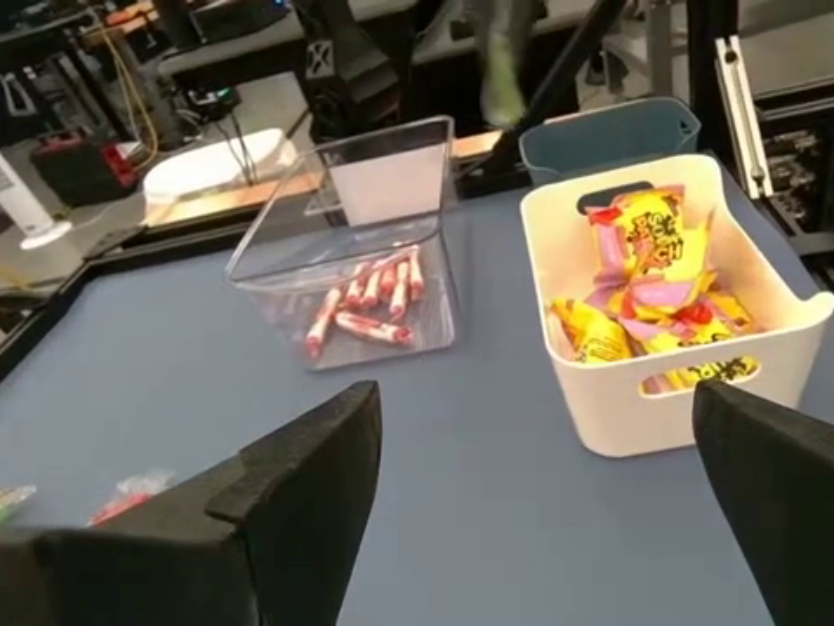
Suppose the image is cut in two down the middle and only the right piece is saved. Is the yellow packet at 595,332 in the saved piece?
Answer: yes
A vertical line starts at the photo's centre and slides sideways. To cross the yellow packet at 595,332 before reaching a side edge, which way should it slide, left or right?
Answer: right
